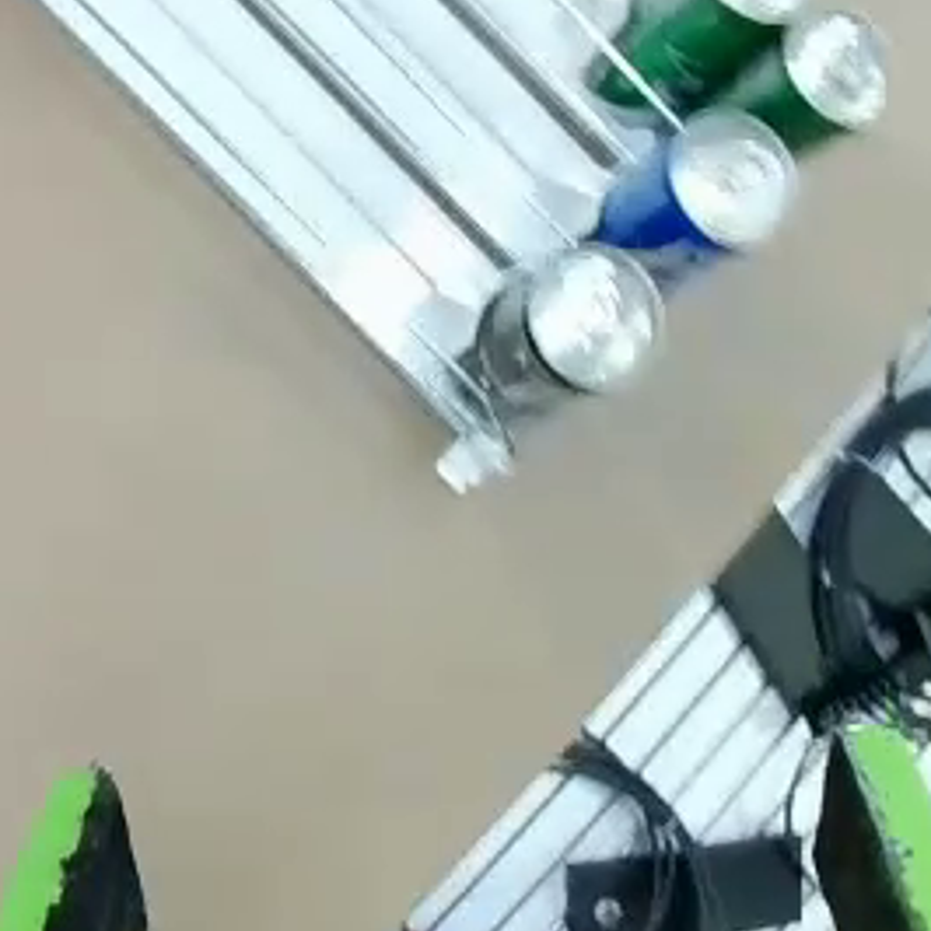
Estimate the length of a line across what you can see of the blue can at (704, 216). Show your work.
Real span ~ 4.7 cm
Edge pixels: (655, 150), (732, 253)
Span in the image = sqrt((732 - 655)**2 + (253 - 150)**2) = 129 px
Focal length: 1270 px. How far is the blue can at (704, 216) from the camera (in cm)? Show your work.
Distance from the camera = focal length * real span / span in the image = 1270 * 4.7 / 129 = 46.3 cm
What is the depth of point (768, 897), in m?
0.709
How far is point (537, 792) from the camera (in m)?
0.696
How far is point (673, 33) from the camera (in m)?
0.493
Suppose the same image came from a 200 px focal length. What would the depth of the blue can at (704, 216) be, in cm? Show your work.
Distance from the camera = focal length * real span / span in the image = 200 * 4.7 / 129 = 7.3 cm
